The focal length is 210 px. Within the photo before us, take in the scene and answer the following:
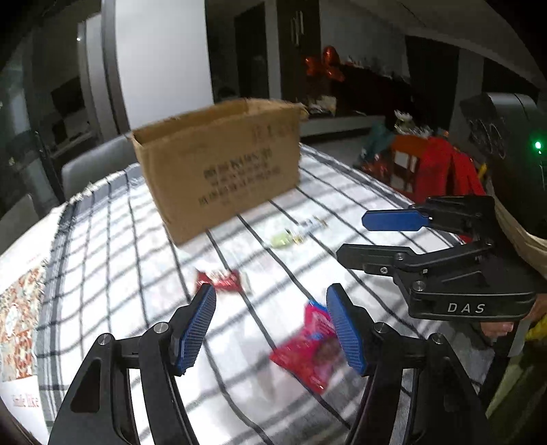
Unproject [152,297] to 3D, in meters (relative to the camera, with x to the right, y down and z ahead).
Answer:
(-0.145, 0.078, 0.218)

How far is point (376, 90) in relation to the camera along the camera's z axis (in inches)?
99.71

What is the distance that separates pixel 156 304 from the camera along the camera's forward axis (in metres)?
0.211

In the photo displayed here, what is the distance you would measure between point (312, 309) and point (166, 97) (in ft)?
4.726

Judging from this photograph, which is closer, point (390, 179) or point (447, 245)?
point (447, 245)

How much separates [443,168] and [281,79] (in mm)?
2337

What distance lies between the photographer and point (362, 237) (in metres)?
0.277

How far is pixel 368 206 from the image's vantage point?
330 mm

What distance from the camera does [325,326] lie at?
17.0 centimetres

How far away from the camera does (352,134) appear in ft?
8.988

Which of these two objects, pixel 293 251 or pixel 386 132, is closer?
pixel 293 251

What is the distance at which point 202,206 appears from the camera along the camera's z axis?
0.268 metres

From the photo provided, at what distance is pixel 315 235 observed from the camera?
0.937 feet

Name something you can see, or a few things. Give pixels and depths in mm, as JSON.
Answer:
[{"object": "small red packet", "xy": [222, 279], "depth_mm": 217}, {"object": "open cardboard box", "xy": [219, 161], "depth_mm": 245}, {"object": "red-pink snack bag", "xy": [309, 353], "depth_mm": 150}]

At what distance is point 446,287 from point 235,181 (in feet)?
0.867

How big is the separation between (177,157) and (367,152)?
21.45 inches

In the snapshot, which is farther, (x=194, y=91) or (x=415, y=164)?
(x=194, y=91)

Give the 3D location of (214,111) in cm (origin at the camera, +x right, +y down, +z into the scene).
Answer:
(-10.3, -22.2, 32.8)
